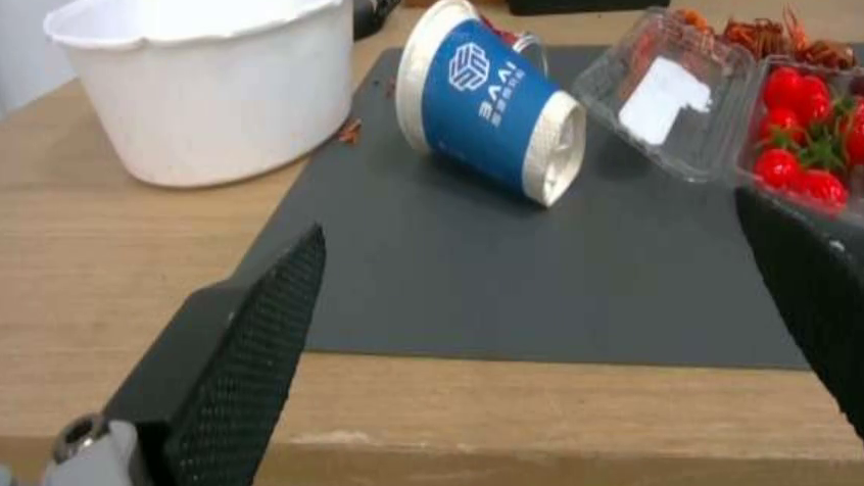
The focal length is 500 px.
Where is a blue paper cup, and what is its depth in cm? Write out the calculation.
Position in the image: (486, 102)
Opposite edges: (402, 57), (585, 140)
Size in the image = sqrt((585 - 402)**2 + (140 - 57)**2) = 201 px
Actual size ~ 13.2 cm
Depth = focal length * actual size / size in the image = 500 * 13.2 / 201 = 32.8 cm
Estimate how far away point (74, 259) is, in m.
0.315
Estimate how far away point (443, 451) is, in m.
0.206
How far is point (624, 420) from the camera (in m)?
0.212
